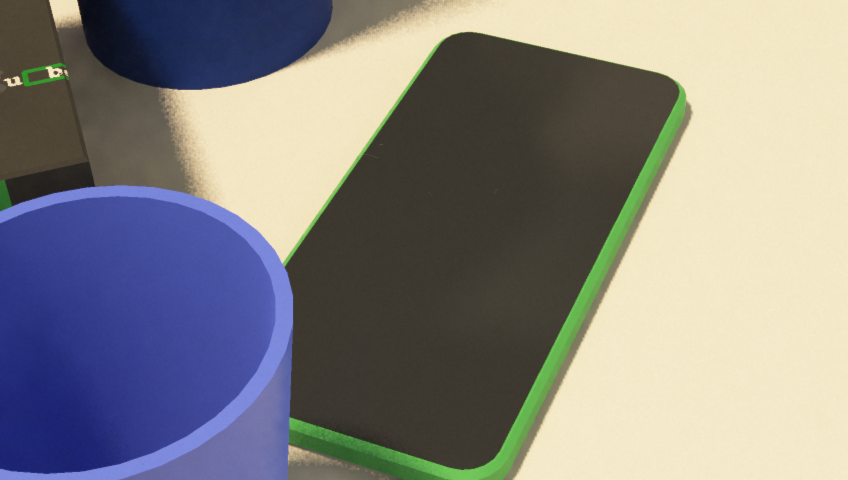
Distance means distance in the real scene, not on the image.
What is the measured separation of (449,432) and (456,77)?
12.9 cm

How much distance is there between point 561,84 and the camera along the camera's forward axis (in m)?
0.45

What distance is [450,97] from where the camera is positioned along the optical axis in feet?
1.47

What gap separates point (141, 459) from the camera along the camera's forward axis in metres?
0.25

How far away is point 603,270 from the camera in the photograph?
400 millimetres

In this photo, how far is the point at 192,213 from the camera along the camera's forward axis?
0.967 feet

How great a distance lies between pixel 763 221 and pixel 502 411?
0.10 meters

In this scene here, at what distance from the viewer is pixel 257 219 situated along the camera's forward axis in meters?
0.43

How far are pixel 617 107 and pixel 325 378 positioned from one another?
0.12 metres

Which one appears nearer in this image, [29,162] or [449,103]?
[29,162]

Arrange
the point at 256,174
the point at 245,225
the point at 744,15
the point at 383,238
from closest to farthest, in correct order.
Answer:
the point at 245,225
the point at 383,238
the point at 256,174
the point at 744,15

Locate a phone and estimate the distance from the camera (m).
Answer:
(468, 254), 0.402 m

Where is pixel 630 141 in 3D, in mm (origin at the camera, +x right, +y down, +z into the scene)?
(55, -26, 431)

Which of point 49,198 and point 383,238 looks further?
point 383,238

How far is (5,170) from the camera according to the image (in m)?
0.31

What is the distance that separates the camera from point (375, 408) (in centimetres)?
36.6

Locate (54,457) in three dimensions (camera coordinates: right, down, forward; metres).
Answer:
(-0.074, 0.044, 0.325)

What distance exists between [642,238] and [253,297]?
151 millimetres
